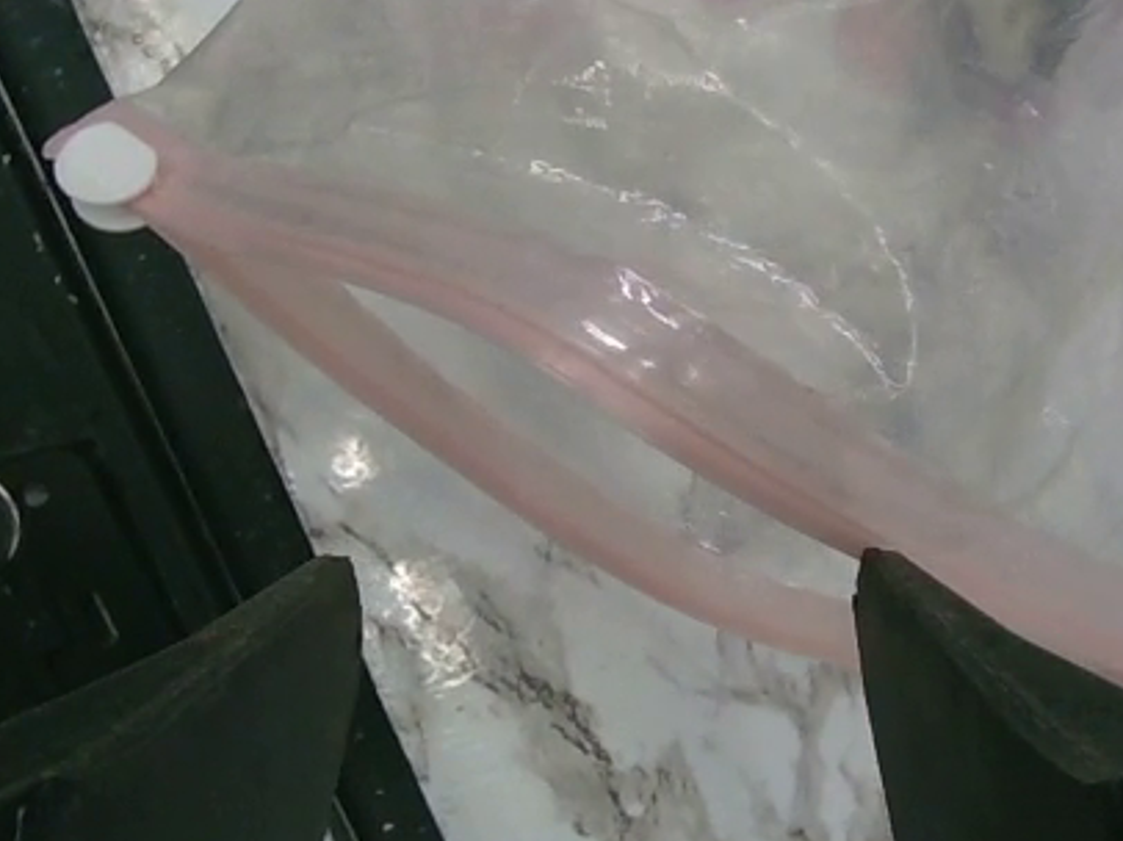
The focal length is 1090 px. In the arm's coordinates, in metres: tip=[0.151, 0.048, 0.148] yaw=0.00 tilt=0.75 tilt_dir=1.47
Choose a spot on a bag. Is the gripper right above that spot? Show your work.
Bag: at (737, 150)
Where the gripper would land: (577, 444)
Gap right in the picture ≈ 0.042 m
Gap up in the picture ≈ 0.075 m
Picture right, in the arm's axes = (cos(yaw), sin(yaw)) = (cos(0.00), sin(0.00)) = (1.000, 0.000)
Picture up, in the arm's axes = (-sin(yaw), cos(yaw)) = (0.000, 1.000)
Move = gap right * picture right + gap up * picture up = 0.042 * (1.000, 0.000) + 0.075 * (0.000, 1.000) = (0.042, 0.075) m
Target = tip + move = (0.151, 0.048) + (0.042, 0.075) = (0.193, 0.123) m
Length of the move = sqrt(0.042^2 + 0.075^2) = 0.086 m
Lined up (within 0.02 m)? 0.086 >= 0.02, so no
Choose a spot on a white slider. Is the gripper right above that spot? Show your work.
White slider: at (103, 167)
Where the gripper would land: (577, 444)
Gap right in the picture ≈ -0.077 m
Gap up in the picture ≈ 0.059 m
Picture right, in the arm's axes = (cos(yaw), sin(yaw)) = (cos(0.00), sin(0.00)) = (1.000, 0.000)
Picture up, in the arm's axes = (-sin(yaw), cos(yaw)) = (0.000, 1.000)
Move = gap right * picture right + gap up * picture up = -0.077 * (1.000, 0.000) + 0.059 * (0.000, 1.000) = (-0.077, 0.059) m
Target = tip + move = (0.151, 0.048) + (-0.077, 0.059) = (0.074, 0.107) m
Length of the move = sqrt((-0.077)^2 + 0.059^2) = 0.097 m
Lined up (within 0.02 m)? 0.097 >= 0.02, so no
